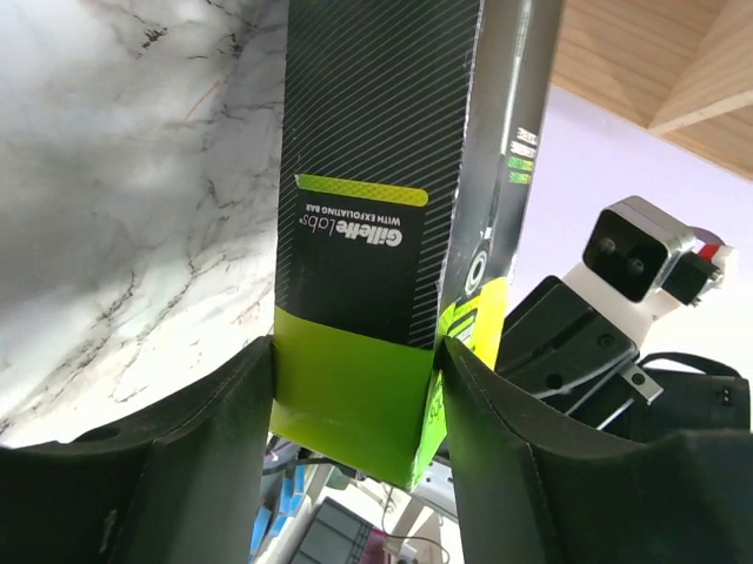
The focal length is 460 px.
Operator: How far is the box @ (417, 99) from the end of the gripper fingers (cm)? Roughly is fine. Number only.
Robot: 8
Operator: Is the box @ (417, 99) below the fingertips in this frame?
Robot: no
